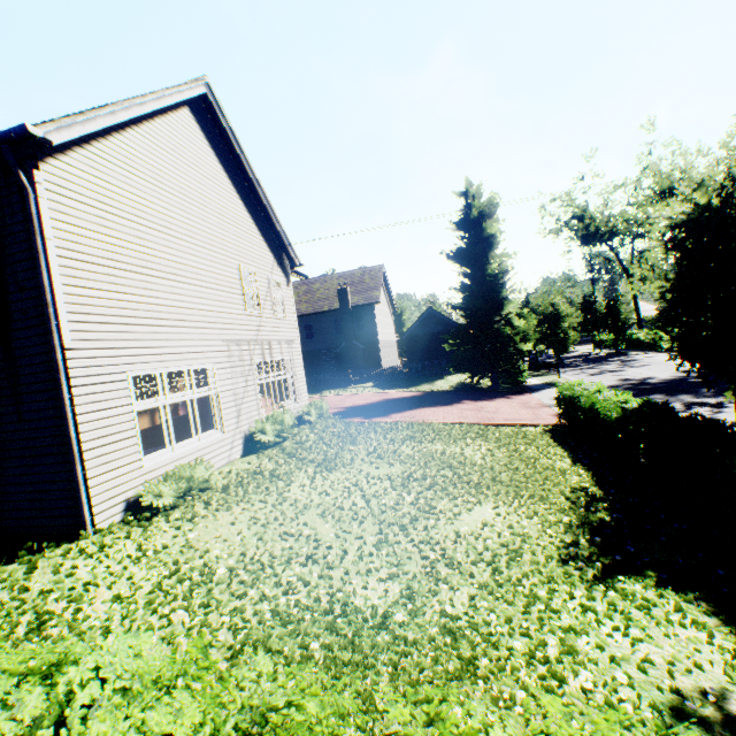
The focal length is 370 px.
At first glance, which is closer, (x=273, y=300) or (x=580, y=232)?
(x=273, y=300)

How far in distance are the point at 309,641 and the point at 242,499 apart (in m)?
3.75

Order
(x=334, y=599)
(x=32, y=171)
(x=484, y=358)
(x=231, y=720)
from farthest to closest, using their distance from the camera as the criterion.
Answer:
(x=484, y=358) > (x=32, y=171) > (x=334, y=599) > (x=231, y=720)

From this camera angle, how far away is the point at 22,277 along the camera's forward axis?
21.6 ft

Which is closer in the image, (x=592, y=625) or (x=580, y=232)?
(x=592, y=625)

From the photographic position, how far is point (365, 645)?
13.6 feet

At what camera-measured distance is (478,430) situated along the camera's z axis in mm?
14094

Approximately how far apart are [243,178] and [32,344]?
9.35 metres

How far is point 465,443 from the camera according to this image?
40.6ft

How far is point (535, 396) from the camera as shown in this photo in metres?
22.5

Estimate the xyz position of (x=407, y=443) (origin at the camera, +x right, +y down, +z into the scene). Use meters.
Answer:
(1.38, 2.62, 12.81)

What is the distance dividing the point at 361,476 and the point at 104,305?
679 cm

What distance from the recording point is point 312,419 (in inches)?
589

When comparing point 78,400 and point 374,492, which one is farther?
point 374,492

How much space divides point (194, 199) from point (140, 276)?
351 centimetres

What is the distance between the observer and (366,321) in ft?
111

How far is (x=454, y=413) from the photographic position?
17953 millimetres

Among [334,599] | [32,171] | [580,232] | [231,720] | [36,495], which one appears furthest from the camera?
[580,232]

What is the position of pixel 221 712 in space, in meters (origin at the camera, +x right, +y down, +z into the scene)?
(-0.85, 2.01, 2.14)

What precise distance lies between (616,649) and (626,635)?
28cm

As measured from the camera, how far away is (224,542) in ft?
20.6

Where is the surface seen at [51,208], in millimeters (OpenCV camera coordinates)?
(-5623, -2827, 6531)

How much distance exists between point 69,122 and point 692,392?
79.7 ft
